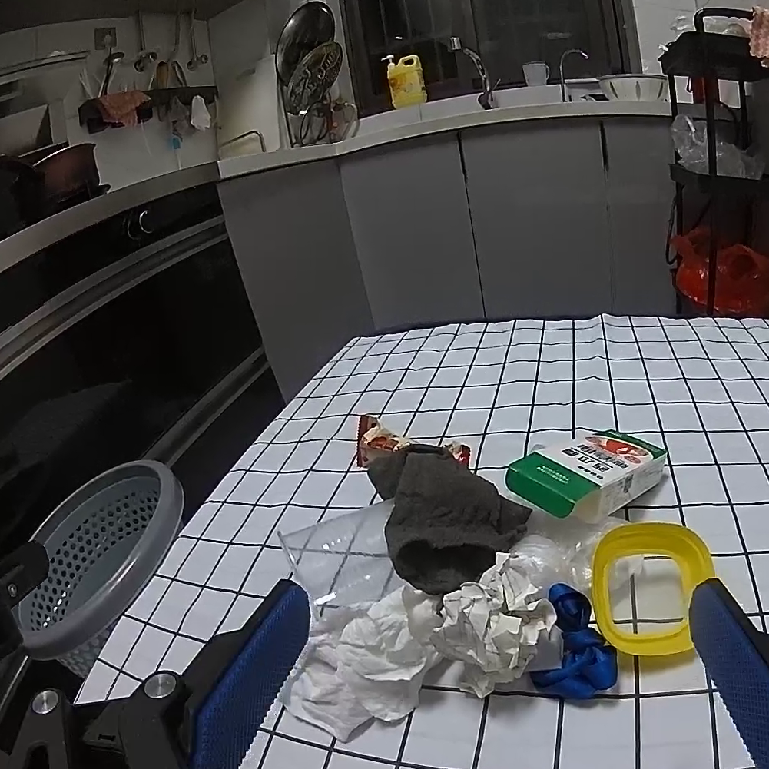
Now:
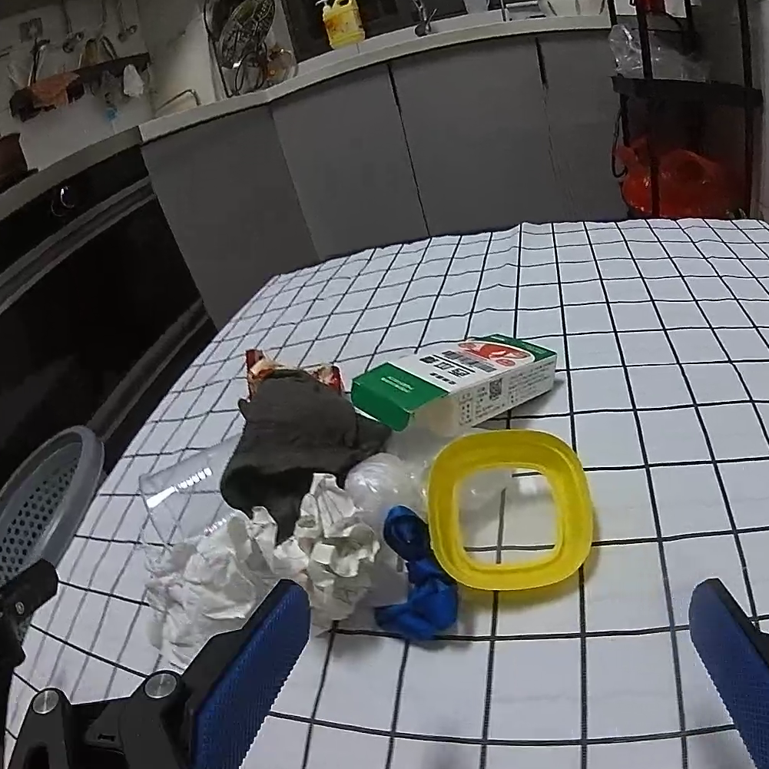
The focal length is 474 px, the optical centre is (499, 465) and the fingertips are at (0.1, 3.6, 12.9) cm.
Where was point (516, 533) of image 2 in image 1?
[647, 609]
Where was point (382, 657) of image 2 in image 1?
[538, 714]
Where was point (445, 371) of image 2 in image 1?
[589, 465]
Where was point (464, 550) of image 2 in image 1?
[612, 623]
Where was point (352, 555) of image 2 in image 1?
[530, 625]
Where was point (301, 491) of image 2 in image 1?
[467, 565]
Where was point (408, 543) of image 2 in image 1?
[572, 616]
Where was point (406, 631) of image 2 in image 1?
[565, 691]
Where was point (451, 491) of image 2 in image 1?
[603, 572]
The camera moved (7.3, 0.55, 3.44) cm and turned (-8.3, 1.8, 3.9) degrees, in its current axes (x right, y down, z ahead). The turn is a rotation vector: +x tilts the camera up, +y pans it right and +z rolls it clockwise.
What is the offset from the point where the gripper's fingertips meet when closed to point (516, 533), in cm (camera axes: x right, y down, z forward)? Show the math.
Match in image 1: (647, 609)
Lens distortion: too large to triangulate
Depth by eye ≈ 23.3 cm
Right of the camera = (x - centre x) · depth / focal length = (516 - 499) · 23.3 / 474 = 0.8 cm
Down from the camera = (y - centre y) · depth / focal length = (533 - 465) · 23.3 / 474 = 3.3 cm
From the fingertips = (right, down, depth) - fingertips = (0.8, 3.3, 23.3) - (0.1, 3.6, 12.9) = (0.7, -0.3, 10.4) cm
Between the fingers? no
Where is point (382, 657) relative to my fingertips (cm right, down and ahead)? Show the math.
Match in image 1: (538, 714)
Lens distortion: too large to triangulate
Depth by eye ≈ 19.6 cm
Right of the camera ≈ -5.3 cm
Down from the camera ≈ 8.6 cm
From the fingertips = (right, down, depth) - fingertips = (-5.3, 8.6, 19.6) - (0.1, 3.6, 12.9) = (-5.4, 5.0, 6.7) cm
Between the fingers? no
